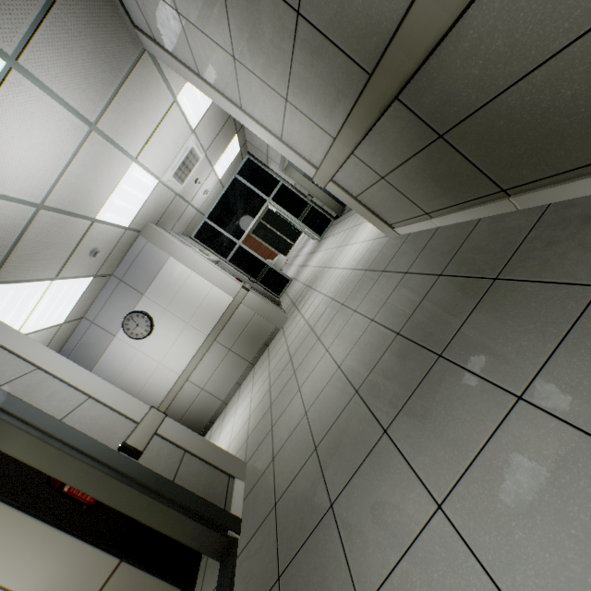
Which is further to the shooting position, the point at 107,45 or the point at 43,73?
the point at 107,45

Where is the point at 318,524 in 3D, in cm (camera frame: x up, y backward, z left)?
(-125, -161, -12)

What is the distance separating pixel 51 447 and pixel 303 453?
1.75 metres

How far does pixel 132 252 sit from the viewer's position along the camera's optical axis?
18.7ft

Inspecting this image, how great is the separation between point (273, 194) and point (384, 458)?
338 inches

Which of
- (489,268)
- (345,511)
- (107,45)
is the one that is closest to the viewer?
(345,511)

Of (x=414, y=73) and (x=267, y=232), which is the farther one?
(x=267, y=232)

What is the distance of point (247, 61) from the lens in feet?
7.13

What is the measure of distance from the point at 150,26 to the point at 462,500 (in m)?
3.96

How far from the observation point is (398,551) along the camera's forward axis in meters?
1.13

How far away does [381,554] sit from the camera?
3.88 feet

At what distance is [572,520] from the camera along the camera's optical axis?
78 centimetres

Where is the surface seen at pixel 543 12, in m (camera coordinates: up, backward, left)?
(0.88, -0.92, -0.77)

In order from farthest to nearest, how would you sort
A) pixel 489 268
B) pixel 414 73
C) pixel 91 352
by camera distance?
1. pixel 91 352
2. pixel 489 268
3. pixel 414 73

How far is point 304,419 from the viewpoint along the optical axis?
2.55 m

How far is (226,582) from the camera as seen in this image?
78.7 inches

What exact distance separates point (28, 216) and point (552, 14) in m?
4.14

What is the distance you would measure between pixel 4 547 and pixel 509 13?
4.12m

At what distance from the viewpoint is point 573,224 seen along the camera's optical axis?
1340 mm

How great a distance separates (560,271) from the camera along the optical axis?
4.11 ft

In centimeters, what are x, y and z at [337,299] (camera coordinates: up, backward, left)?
(-5, -385, -55)

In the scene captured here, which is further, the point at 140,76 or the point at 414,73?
the point at 140,76

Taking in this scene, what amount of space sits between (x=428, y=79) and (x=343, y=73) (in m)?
0.52
